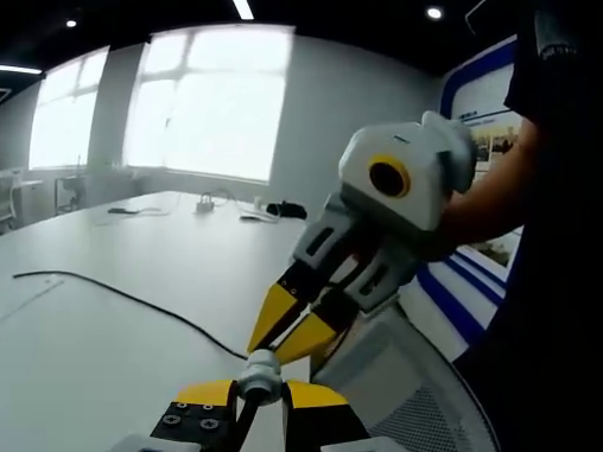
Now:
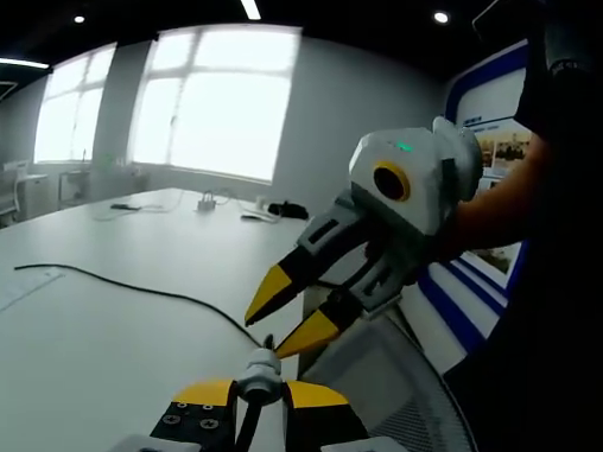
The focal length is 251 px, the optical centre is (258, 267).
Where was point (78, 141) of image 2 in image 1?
[73, 146]
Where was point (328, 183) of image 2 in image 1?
[325, 181]
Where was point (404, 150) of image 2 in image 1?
moved
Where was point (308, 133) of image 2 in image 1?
[303, 132]
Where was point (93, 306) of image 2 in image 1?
[96, 313]
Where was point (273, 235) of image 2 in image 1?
[273, 235]
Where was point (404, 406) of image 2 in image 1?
[422, 402]
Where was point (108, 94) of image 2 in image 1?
[102, 98]
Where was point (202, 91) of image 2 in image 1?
[196, 93]
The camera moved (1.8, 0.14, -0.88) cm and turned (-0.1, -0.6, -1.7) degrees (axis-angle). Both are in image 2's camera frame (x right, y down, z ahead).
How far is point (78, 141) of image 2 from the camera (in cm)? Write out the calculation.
In image 1: (73, 146)
Lens distortion: too large to triangulate
Depth ≈ 261.8 cm
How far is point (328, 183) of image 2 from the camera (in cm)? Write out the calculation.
In image 1: (325, 181)
Lens distortion: too large to triangulate
Depth ≈ 219.5 cm
